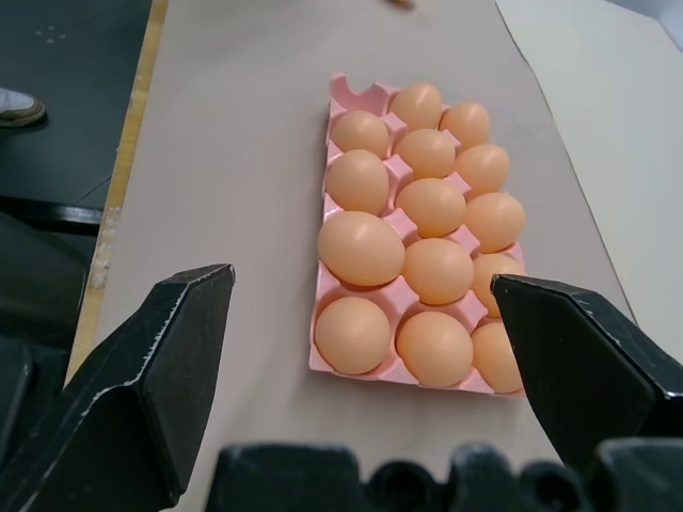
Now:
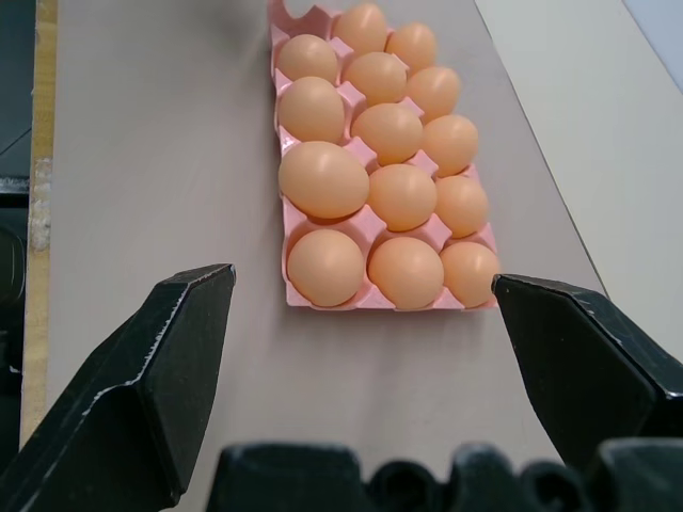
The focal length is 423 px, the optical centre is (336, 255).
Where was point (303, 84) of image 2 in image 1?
[352, 156]
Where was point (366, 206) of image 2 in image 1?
[400, 277]
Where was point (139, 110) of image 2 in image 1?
[202, 169]
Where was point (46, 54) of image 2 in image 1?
[133, 118]
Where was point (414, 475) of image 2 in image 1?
on the gripper
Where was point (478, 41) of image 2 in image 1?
[538, 119]
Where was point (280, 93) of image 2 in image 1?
[330, 162]
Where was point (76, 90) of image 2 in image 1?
[152, 149]
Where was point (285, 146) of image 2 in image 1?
[328, 214]
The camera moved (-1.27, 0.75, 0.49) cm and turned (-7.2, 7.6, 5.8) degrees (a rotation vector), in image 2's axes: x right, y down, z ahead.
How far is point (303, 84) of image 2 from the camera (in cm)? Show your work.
In image 1: (352, 156)
Lens distortion: small
Without the rotation = (352, 156) rotated by (7.2, -7.6, -5.8) degrees = (282, 99)
Parallax in x = 282 - 303 = -21 px
Pixels from centre = 282 - 336 = -54 px
Depth = (focal length · move right - pixels from centre · move ahead) / parallax = (423 · (-1.27) - (-54) · 0.49) / (-21) = (-537.21 - (-26.46)) / (-21) = -510.75 / (-21) = 24.3 cm
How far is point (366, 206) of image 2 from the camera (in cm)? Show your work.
In image 1: (400, 277)
Lens distortion: small
Without the rotation = (400, 277) rotated by (7.2, -7.6, -5.8) degrees = (343, 220)
Parallax in x = 343 - 366 = -23 px
Pixels from centre = 343 - 336 = 7 px
Depth = (focal length · move right - pixels from centre · move ahead) / parallax = (423 · (-1.27) - 7 · 0.49) / (-23) = (-537.21 - 3.43) / (-23) = -540.64 / (-23) = 23.5 cm
